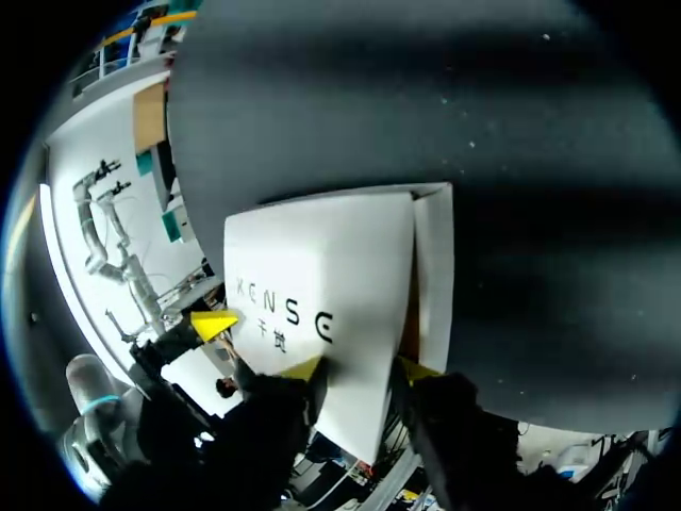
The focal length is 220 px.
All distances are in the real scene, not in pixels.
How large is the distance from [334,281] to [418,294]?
0.04 m

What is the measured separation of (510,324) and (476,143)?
0.339ft

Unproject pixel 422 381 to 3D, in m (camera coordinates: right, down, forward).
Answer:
(0.026, 0.042, 0.076)

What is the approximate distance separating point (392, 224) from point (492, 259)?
0.204ft

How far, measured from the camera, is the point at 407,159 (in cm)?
10.5

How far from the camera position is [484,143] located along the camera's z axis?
76mm

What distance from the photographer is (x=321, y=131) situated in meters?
0.13

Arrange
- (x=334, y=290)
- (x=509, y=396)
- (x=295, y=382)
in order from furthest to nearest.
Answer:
(x=509, y=396)
(x=334, y=290)
(x=295, y=382)

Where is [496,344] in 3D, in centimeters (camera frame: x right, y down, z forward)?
(9.4, 4.8, 12.2)

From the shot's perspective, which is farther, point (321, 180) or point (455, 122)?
point (321, 180)

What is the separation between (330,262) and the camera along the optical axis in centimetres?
10.3

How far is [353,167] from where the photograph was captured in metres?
0.13

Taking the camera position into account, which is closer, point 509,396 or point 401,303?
point 401,303

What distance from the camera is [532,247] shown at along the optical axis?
0.275 feet

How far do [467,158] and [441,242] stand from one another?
44 millimetres

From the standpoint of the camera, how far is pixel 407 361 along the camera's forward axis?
9.0cm

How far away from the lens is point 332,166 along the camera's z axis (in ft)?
0.45

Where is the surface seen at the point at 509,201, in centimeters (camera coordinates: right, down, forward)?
(7.2, -3.3, 8.3)

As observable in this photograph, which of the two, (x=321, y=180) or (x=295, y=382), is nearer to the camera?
(x=295, y=382)

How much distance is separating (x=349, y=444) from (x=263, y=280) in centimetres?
12.1

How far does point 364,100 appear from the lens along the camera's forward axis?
0.10 m

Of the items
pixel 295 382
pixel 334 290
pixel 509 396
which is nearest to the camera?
pixel 295 382

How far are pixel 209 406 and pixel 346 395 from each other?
392.6 cm
